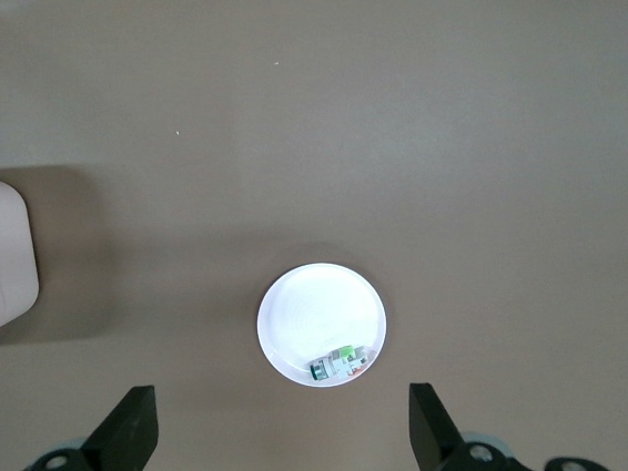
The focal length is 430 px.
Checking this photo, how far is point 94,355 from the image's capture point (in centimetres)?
63.8

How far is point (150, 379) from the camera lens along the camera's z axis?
0.64 metres

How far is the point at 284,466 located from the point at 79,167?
540 mm

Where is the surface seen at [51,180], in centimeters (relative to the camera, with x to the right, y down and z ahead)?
(-37.4, -7.9, 60.5)

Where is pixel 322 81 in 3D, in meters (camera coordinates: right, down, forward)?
(0.011, -0.211, 0.588)

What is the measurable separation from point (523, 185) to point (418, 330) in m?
0.26

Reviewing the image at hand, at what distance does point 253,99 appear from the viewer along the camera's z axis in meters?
0.59

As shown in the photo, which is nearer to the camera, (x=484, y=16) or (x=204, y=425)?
(x=484, y=16)

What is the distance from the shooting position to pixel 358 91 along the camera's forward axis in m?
0.59

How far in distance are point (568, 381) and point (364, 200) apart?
41.4 centimetres

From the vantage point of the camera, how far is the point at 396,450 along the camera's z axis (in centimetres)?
65.7

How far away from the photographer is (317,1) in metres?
0.57

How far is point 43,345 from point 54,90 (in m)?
0.37

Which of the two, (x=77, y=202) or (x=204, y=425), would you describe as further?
(x=204, y=425)

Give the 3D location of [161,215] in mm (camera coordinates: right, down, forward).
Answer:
(-218, -29, 612)

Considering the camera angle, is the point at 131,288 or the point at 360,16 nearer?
the point at 360,16

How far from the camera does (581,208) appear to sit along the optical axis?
609 millimetres

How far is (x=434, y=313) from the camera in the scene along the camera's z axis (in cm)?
62.9

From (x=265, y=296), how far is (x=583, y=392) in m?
0.50

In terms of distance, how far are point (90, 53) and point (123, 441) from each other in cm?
61.1

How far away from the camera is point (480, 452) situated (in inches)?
4.07
